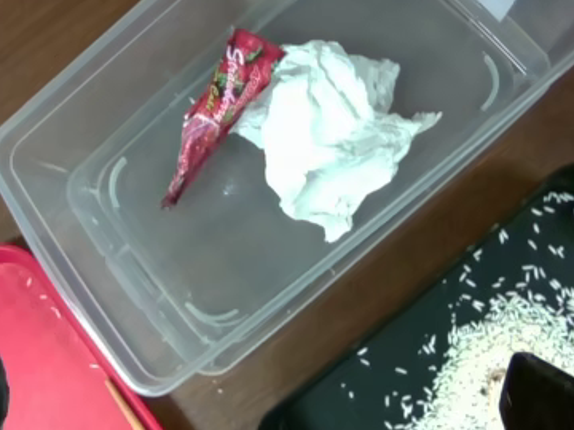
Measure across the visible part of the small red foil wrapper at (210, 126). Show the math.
Actual span ≈ 13.6 cm
Opposite edges: (164, 207), (261, 39)
Span in pixels = sqrt((261 - 164)^2 + (207 - 39)^2) = 194 px
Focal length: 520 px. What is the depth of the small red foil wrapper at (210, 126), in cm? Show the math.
Distance = focal length * actual span / span in pixels = 520 * 13.6 / 194 = 36.5 cm
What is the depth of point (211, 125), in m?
0.362
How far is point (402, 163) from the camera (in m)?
0.358
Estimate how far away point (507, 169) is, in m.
0.349
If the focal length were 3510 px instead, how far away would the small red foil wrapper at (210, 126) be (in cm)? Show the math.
Distance = focal length * actual span / span in pixels = 3510 * 13.6 / 194 = 246.1 cm
